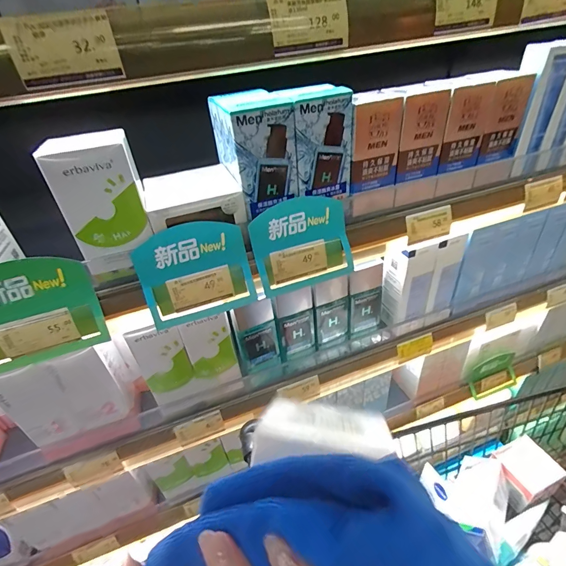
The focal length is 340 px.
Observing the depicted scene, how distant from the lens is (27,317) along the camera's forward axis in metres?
0.315

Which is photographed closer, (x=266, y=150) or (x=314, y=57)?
(x=314, y=57)

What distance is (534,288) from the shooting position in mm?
603

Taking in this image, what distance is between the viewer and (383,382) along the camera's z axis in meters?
0.601

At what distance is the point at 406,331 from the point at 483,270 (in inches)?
6.02

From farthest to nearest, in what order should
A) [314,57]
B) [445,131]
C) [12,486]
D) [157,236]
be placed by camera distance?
[12,486]
[445,131]
[157,236]
[314,57]

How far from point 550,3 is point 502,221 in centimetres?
24.0

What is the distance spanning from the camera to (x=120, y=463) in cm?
45.1

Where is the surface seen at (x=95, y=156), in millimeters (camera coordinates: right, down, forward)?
(-151, -102, 274)

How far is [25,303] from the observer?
0.310 m

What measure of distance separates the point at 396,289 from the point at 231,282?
26.6 cm

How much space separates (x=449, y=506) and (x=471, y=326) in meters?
0.292

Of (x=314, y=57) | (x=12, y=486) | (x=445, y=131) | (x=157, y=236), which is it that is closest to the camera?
(x=314, y=57)

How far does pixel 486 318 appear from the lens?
57.9 cm

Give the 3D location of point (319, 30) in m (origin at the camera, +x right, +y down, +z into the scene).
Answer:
(0.029, -0.201, 0.272)

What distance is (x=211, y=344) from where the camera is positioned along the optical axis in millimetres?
423

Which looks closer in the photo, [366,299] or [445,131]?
[445,131]

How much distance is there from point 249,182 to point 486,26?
0.262m

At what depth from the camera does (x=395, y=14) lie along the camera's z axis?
289 millimetres

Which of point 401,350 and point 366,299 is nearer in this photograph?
point 366,299

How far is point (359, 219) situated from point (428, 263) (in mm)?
144

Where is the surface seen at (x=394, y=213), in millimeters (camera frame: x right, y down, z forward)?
(134, -84, 409)

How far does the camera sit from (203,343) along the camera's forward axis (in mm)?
418
